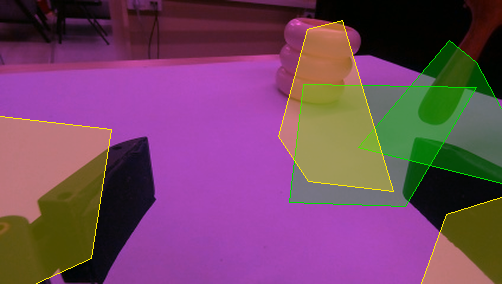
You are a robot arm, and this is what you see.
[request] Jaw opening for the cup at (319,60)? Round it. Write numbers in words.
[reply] Ten centimetres
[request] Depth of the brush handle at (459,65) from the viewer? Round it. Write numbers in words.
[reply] Twenty-four centimetres
